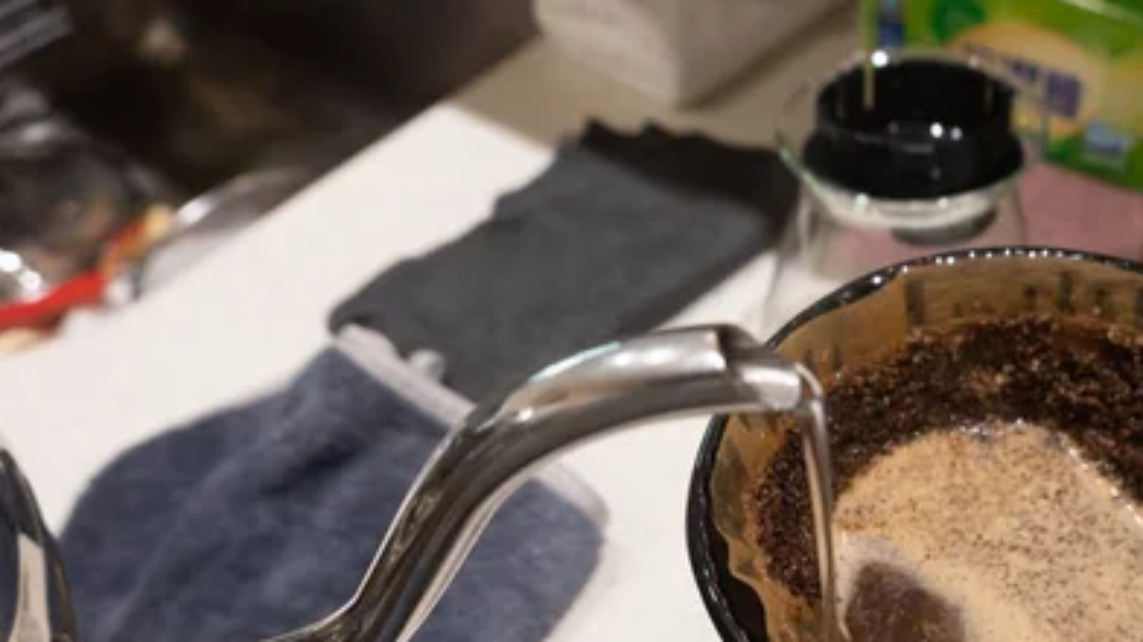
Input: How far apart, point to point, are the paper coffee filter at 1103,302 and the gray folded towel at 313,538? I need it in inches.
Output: Approximately 8.0 inches
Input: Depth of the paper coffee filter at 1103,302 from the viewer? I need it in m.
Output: Approximately 0.384 metres
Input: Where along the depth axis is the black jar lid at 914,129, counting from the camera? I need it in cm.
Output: Approximately 48.0 centimetres
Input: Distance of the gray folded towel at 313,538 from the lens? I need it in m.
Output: Approximately 0.471 metres
